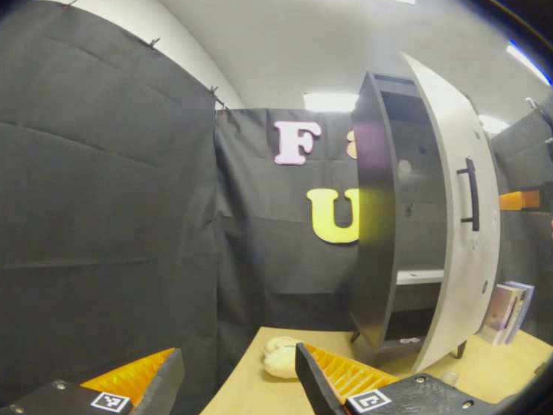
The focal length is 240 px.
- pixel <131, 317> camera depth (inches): 25.9
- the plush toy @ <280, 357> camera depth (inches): 22.2
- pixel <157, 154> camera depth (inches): 38.2
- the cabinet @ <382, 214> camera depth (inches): 26.6
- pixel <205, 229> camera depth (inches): 50.8
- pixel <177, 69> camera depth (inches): 46.3
